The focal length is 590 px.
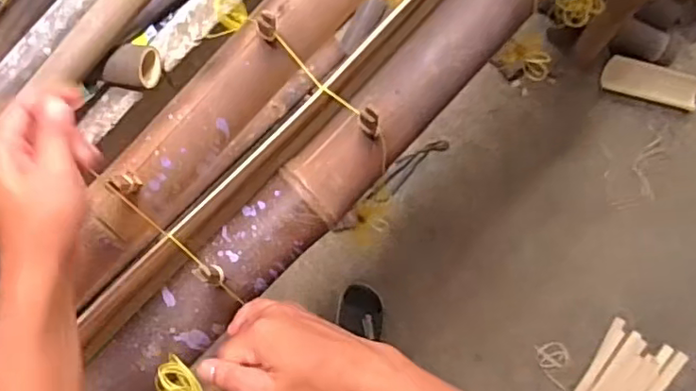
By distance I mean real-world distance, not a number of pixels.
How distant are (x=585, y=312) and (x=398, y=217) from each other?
19.10 inches

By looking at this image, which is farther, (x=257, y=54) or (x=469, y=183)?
(x=469, y=183)

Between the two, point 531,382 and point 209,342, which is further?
point 531,382

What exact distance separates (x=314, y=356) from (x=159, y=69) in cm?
83.1

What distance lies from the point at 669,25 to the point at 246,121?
127.6cm

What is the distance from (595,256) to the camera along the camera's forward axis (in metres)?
1.518

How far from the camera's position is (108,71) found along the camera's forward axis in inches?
42.06

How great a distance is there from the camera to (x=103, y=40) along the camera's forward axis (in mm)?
1029

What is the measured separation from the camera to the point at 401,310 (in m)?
1.545

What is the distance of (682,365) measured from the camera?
150.3cm

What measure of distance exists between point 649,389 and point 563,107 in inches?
26.98

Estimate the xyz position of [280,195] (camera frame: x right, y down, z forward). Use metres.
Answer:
(-0.064, 0.001, 0.533)

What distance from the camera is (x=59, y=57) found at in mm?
1016

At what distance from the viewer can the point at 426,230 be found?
60.78 inches

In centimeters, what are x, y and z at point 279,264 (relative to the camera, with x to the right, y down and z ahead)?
(-6.6, 6.4, 53.9)

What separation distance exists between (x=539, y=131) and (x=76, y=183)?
52.62 inches

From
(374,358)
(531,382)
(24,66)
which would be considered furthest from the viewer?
(531,382)

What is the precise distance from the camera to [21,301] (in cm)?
34.4

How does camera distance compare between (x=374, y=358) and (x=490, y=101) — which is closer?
(x=374, y=358)

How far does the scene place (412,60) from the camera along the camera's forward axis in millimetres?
546

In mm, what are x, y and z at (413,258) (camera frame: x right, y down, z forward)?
(154, 160, 1546)

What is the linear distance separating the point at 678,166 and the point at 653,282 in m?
0.278

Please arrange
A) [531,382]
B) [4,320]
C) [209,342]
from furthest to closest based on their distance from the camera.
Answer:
[531,382]
[209,342]
[4,320]
